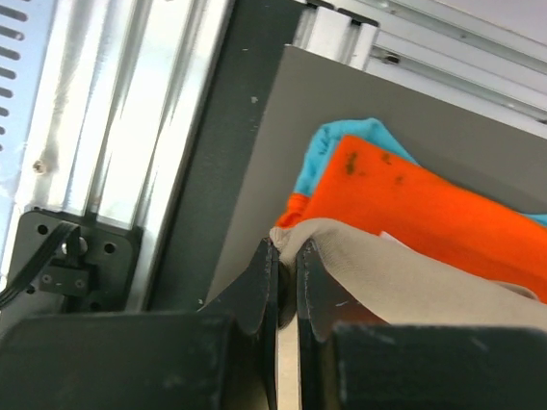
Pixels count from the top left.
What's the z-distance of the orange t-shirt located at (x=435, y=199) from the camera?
roughly 211 mm
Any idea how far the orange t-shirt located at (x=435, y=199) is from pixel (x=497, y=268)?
roughly 56 mm
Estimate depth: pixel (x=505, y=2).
roughly 233 mm
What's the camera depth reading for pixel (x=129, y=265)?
roughly 241 mm
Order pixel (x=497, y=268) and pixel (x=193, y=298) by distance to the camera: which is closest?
pixel (x=497, y=268)
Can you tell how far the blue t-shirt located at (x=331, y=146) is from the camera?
roughly 218 mm
